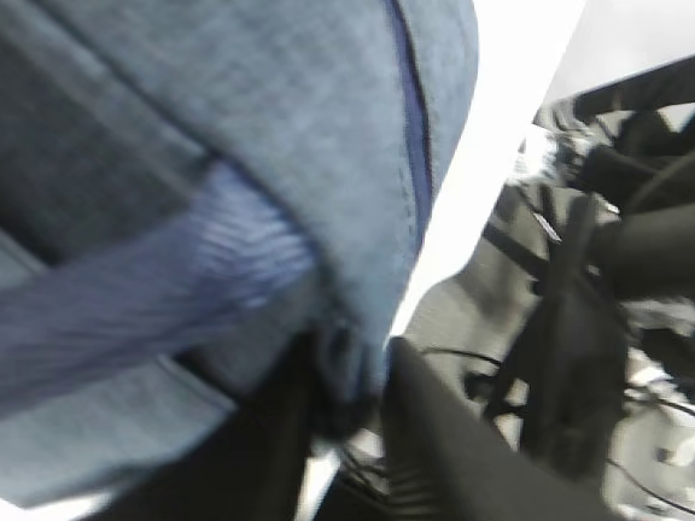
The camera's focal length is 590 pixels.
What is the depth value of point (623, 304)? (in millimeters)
501mm
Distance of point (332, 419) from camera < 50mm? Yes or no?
no
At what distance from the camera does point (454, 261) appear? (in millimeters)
398mm
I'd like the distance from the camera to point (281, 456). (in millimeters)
77mm
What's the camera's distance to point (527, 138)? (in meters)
0.977m
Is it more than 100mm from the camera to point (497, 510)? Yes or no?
no
